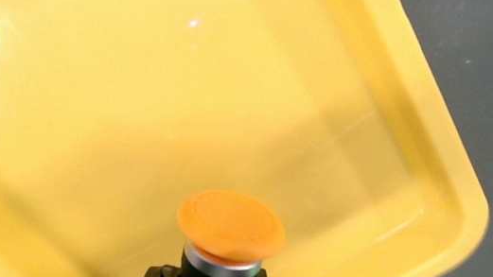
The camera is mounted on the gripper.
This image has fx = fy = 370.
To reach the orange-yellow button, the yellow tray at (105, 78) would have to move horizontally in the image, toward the right.
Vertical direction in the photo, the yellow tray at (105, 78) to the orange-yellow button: down.
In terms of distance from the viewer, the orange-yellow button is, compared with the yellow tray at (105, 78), closer.
